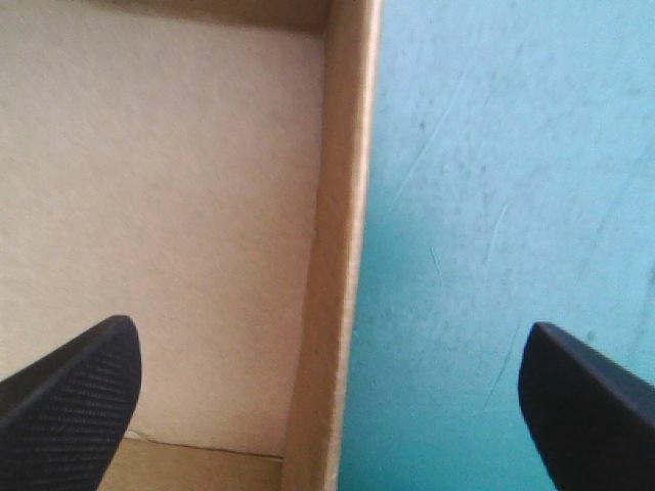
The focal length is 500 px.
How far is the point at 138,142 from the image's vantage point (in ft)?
0.692

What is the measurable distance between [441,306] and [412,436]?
62mm

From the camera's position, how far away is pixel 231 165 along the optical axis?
0.212 metres

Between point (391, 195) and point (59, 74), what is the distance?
0.144m

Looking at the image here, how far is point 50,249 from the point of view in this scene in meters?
0.218

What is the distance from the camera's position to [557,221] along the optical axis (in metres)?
0.216

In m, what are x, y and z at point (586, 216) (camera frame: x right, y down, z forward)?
(0.110, -0.002, 0.216)

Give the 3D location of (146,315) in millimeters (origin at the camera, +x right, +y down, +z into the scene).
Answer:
(-78, 41, 222)

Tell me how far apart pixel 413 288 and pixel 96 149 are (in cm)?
14.7

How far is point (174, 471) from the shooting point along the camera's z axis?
0.222m

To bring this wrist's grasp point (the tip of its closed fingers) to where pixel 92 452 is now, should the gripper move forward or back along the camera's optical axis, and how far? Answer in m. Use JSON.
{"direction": "back", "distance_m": 0.022}

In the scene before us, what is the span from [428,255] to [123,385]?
0.462 feet

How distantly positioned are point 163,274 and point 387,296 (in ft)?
0.321

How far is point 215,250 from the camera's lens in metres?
0.218

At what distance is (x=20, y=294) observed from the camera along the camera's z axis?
0.221 meters

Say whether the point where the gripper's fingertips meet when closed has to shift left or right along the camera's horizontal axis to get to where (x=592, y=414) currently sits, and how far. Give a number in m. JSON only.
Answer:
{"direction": "right", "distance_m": 0.047}

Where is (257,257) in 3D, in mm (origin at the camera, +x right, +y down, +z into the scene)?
(-30, 15, 218)

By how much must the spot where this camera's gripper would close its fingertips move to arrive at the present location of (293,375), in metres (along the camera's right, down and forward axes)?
(-0.016, 0.037, 0.104)

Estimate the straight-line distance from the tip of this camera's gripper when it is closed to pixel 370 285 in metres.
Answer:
0.101

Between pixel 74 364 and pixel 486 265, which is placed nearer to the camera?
pixel 74 364

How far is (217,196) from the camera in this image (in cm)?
21.4

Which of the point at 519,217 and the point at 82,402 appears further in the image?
the point at 519,217

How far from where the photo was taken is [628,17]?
0.662 feet

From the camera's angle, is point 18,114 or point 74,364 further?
point 18,114

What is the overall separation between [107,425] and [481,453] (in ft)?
0.601
